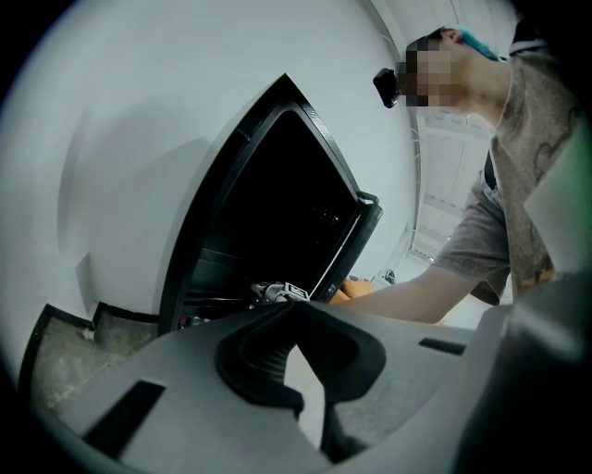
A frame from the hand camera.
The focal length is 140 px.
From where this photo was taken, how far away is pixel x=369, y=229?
36.6 centimetres, roughly.
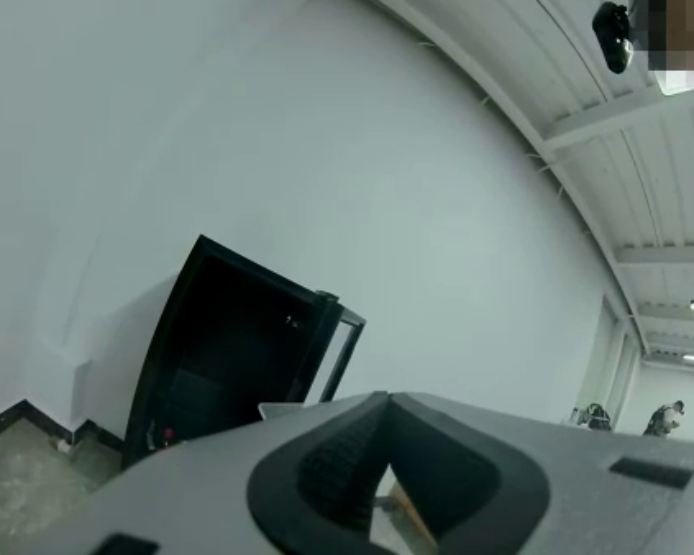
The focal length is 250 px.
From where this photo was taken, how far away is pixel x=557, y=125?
125.6 centimetres, roughly.
